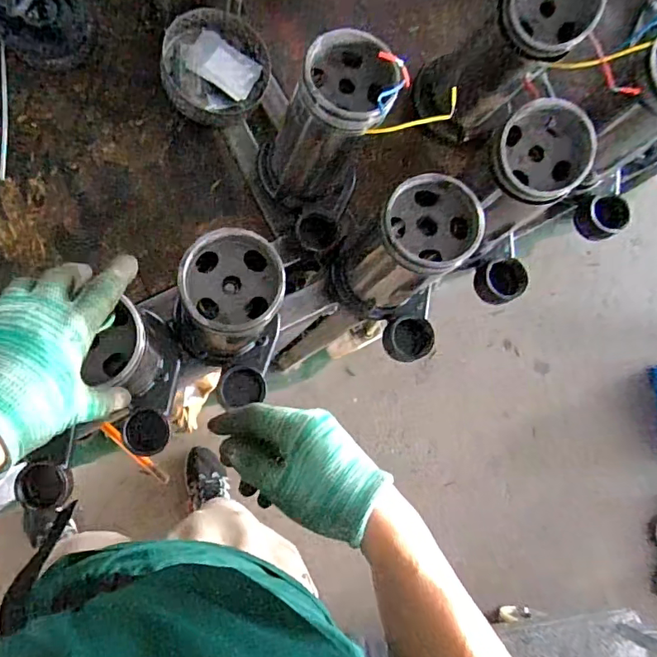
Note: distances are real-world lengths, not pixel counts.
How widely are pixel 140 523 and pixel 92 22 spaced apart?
113.3 centimetres

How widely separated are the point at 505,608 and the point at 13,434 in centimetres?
145.6

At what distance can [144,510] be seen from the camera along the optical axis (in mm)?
1274

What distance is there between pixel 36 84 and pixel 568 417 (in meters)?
1.548

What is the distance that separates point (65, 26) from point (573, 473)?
1.623 meters

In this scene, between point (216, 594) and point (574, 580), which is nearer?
point (216, 594)

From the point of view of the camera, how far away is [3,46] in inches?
22.80

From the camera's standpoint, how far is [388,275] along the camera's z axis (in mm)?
586

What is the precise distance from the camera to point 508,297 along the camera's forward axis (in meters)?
0.666

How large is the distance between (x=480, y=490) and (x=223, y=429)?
133.1 cm

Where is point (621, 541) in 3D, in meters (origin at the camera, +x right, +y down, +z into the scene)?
(0.819, 0.613, 1.565)

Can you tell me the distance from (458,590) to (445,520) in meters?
1.213

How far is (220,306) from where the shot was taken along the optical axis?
17.05 inches

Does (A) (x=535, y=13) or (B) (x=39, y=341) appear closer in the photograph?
(B) (x=39, y=341)

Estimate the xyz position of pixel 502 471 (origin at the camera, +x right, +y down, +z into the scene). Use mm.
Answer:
(500, 427, 1576)

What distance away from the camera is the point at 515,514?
1.568 m

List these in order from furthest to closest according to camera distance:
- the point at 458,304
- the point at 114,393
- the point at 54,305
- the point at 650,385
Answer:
the point at 650,385 > the point at 458,304 > the point at 114,393 > the point at 54,305

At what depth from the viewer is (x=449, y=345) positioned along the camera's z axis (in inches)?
58.30

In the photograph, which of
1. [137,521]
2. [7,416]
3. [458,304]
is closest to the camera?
[7,416]

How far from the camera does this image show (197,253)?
1.409 ft

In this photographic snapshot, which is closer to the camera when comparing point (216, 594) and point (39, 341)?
point (39, 341)

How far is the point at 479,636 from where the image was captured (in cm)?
38.8

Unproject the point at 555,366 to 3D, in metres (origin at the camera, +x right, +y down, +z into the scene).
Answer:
(0.632, 0.114, 1.559)
